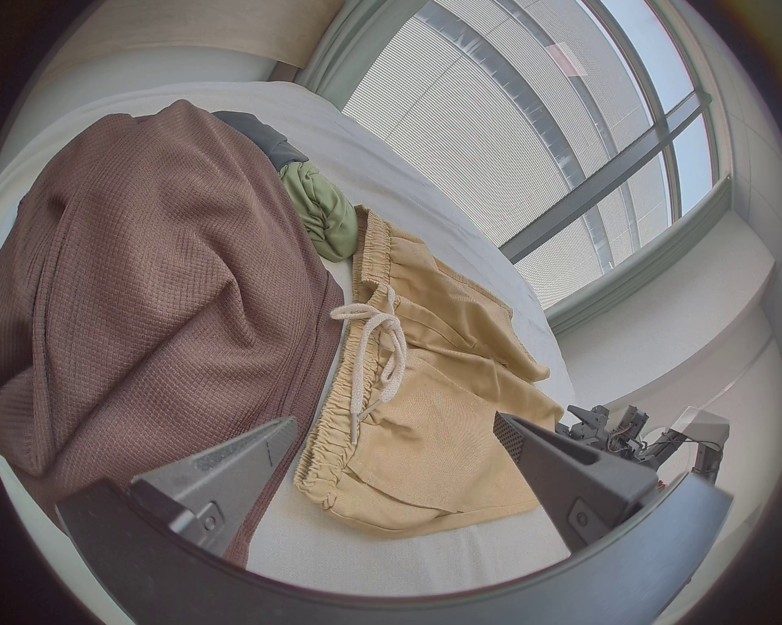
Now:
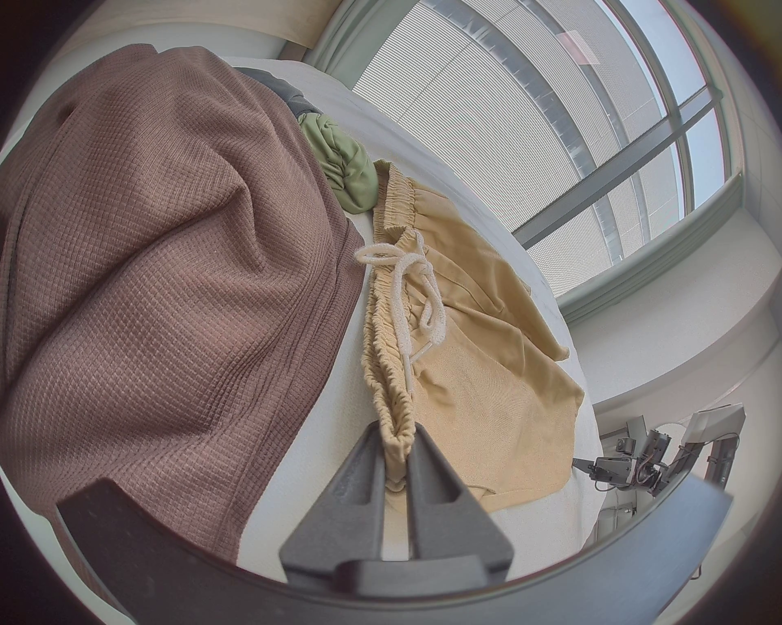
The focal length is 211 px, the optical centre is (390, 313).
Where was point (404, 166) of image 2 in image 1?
[387, 198]
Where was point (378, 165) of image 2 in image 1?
[358, 209]
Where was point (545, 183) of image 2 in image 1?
[532, 198]
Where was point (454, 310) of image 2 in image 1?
[427, 351]
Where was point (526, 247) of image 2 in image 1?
[515, 260]
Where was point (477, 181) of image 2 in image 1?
[465, 198]
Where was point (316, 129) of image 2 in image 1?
[298, 181]
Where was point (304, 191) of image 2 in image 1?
[285, 260]
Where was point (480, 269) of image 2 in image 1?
[451, 311]
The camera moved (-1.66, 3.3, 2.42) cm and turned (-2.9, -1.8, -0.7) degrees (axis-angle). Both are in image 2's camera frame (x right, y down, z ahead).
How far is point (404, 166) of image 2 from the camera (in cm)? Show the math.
Same point in image 1: (387, 198)
Lens distortion: too large to triangulate
Depth: about 36.9 cm
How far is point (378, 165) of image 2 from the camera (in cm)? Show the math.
Same point in image 1: (358, 209)
Lens distortion: too large to triangulate
Depth: about 21.2 cm
